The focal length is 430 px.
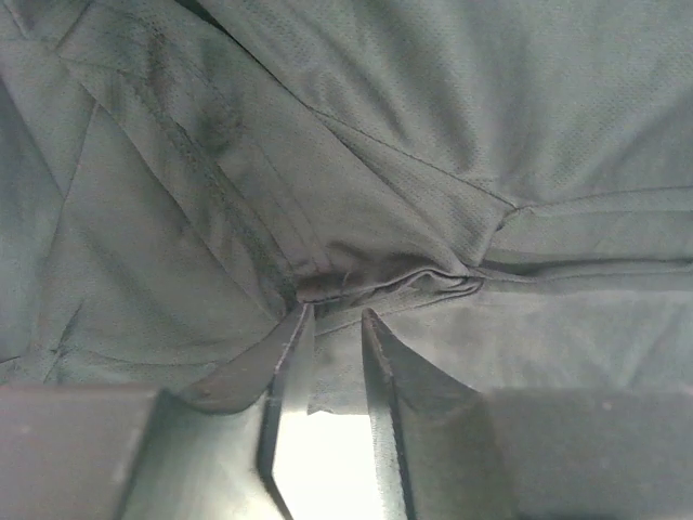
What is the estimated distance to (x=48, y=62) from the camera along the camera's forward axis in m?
0.133

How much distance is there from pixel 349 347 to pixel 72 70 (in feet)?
0.493

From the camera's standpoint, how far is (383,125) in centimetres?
15.5

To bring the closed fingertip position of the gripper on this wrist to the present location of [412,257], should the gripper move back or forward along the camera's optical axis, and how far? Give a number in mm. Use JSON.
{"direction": "forward", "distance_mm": 34}

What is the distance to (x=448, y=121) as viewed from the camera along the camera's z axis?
0.515ft

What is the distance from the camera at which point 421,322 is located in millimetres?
199

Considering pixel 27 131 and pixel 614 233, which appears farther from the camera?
pixel 614 233

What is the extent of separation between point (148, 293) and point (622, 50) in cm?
20.4

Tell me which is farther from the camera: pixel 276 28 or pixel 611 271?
pixel 611 271

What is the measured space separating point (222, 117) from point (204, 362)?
0.111m

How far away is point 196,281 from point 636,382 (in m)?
0.249

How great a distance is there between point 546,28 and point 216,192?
13.1cm

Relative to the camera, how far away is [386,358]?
95 mm

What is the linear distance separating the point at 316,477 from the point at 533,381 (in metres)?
0.135

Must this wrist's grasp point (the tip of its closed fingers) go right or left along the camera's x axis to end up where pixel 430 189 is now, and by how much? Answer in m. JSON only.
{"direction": "right", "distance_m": 0.038}

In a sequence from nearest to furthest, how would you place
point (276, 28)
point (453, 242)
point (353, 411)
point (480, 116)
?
point (276, 28)
point (480, 116)
point (453, 242)
point (353, 411)

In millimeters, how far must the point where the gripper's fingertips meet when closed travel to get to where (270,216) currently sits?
48

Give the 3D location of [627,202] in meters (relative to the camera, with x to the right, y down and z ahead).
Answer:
(0.125, -0.027, 0.181)

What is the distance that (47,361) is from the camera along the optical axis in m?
0.183

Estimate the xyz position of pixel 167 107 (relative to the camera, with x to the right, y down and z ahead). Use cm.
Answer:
(-5.8, -5.3, 14.4)

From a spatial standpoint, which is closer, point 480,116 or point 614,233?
point 480,116

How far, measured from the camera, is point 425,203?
172 millimetres

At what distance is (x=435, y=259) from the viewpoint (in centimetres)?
18.5

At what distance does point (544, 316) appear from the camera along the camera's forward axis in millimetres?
208

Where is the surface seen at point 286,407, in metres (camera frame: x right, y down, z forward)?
(-0.011, 0.029, 0.087)

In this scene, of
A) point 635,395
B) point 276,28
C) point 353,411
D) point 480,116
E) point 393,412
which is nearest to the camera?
point 635,395

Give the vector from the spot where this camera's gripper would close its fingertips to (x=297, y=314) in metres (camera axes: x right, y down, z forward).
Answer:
(-0.011, -0.002, -0.017)
